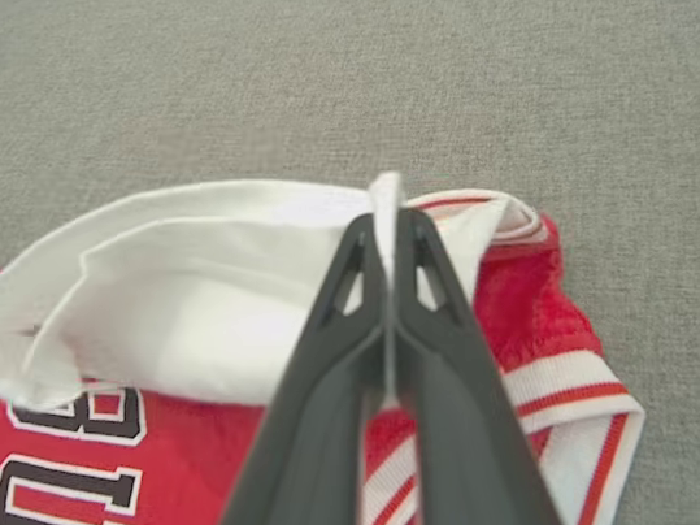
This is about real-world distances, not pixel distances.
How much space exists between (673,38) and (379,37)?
0.116 meters

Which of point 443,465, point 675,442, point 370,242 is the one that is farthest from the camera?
point 675,442

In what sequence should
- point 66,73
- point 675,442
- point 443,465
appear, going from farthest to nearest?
point 66,73 > point 675,442 > point 443,465

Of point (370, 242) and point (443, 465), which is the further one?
point (370, 242)

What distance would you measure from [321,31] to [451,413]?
0.803 feet

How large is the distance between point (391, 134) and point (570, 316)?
9.9 centimetres

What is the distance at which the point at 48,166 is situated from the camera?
301 mm

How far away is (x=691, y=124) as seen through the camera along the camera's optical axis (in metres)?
0.201

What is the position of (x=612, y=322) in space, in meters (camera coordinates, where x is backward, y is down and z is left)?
(-0.183, 0.017, -0.074)

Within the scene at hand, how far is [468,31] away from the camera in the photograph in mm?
253

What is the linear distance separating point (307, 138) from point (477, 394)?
0.193 m

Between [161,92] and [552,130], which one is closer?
[552,130]

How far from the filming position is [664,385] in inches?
6.78

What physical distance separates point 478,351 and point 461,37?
0.673ft

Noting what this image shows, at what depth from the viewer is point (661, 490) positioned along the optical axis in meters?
0.163

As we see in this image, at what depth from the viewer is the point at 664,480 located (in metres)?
0.164

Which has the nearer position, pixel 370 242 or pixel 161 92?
pixel 370 242

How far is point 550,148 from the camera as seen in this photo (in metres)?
0.214

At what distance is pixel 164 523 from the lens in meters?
0.200

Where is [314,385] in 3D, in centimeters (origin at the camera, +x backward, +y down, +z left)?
(-7.5, 1.4, 0.4)

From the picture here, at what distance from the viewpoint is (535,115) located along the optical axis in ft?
0.729

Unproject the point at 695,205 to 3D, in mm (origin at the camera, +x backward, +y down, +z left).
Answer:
(-189, -17, -104)

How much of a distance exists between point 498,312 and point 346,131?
0.102m
